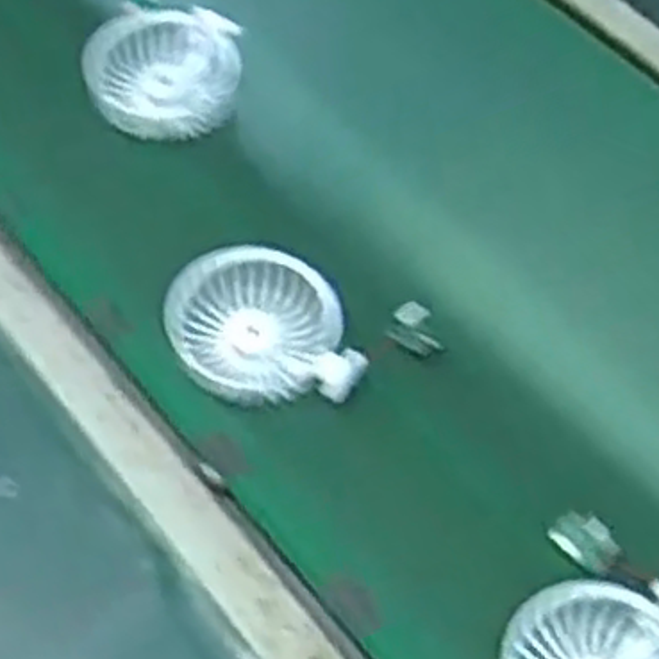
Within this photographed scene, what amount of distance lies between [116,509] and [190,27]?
1.143ft

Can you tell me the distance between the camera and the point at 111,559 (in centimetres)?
60.1

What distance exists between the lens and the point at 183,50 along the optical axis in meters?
0.81

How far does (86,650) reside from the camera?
0.58m

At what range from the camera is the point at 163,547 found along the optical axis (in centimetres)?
60.9

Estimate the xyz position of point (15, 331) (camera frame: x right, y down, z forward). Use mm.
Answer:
(-179, 1, 676)

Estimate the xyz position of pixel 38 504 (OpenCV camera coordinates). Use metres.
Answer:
(-0.152, 0.091, 0.617)

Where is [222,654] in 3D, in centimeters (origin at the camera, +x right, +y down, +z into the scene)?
(-5.2, 15.8, 57.8)

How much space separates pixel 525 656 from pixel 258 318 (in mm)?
233

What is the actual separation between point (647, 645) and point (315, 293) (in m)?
0.27

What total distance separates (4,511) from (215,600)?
0.12 m

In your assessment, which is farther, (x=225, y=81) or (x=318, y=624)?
(x=225, y=81)

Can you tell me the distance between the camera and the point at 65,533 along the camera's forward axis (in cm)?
60.9

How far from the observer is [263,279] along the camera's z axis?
2.312ft

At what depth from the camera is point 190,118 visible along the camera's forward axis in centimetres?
76.8

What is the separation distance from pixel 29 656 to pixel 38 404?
139 mm

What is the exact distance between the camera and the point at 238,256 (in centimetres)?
69.4

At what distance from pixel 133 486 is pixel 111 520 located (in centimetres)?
2.4

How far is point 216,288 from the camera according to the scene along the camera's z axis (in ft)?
2.28
